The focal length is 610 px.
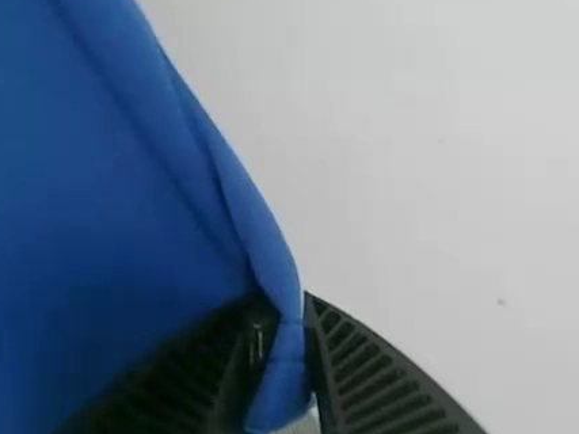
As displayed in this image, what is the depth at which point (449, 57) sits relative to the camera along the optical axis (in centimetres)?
23.4

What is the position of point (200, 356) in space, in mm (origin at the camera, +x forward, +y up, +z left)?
(105, -23, 15)

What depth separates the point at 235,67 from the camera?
25.3 cm

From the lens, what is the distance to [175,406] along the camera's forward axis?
94mm

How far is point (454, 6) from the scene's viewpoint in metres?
0.227

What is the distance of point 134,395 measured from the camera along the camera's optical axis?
0.095 metres

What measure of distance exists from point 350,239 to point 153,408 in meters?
0.181

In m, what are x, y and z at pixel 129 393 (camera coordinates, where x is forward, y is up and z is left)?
(0.096, -0.026, 0.024)

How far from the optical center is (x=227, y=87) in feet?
0.843

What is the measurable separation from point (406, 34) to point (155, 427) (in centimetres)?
18.7

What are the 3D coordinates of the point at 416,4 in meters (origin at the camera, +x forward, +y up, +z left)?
(0.228, 0.081, -0.049)

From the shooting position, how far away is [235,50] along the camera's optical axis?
0.251 metres

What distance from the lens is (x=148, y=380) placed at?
9.9 centimetres

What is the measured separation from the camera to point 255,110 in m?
0.258

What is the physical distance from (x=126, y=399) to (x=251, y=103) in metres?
0.179
